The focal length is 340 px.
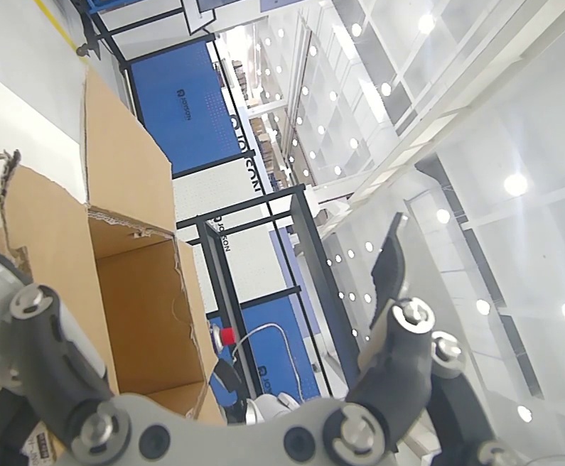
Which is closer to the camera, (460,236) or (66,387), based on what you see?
(66,387)

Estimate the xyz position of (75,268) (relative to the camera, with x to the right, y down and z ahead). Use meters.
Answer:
(-0.110, 0.020, 0.169)

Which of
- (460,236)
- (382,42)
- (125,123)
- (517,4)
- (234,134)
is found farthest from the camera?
(460,236)

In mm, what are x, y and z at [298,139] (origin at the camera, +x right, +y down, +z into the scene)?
(274, -1614, 5876)

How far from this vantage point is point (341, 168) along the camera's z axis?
610.6 centimetres

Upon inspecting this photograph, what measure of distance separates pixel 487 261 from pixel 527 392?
6.000ft

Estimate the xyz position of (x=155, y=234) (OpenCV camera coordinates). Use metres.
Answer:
(-0.166, 0.002, 0.433)

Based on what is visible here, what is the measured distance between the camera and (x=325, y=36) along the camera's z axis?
5.00 meters

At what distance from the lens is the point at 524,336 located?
5021mm

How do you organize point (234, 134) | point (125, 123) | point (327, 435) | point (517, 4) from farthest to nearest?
point (517, 4) > point (234, 134) > point (125, 123) > point (327, 435)

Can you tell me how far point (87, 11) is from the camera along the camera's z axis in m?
2.42

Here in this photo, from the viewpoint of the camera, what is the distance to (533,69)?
4486 mm

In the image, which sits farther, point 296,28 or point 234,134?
point 296,28

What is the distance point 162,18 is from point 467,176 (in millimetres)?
4646

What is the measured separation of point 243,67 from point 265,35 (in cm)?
56.9

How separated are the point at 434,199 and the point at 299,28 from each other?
3403mm

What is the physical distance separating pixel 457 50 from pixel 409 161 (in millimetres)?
1924

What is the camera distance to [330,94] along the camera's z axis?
5689 mm

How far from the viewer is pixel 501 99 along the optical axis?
4794 millimetres

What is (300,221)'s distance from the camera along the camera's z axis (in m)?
1.12

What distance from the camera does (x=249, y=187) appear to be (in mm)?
3183

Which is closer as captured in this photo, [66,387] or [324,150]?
[66,387]

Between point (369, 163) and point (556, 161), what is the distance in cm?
244.6
